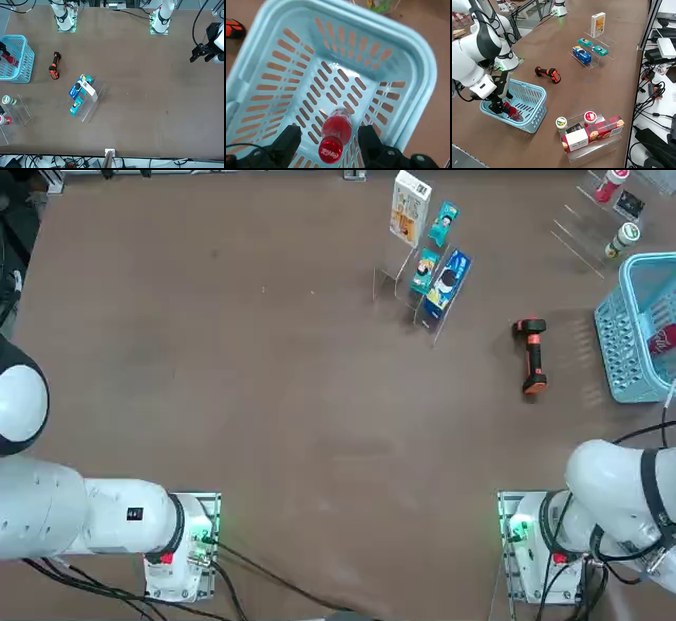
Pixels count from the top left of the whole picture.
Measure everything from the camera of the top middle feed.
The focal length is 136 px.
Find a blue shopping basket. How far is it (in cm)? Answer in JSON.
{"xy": [401, 59], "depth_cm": 18.2}
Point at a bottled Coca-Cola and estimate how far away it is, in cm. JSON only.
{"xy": [335, 130], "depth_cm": 19.3}
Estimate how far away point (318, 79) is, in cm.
34.3
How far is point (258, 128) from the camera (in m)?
0.253
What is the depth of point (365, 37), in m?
0.188
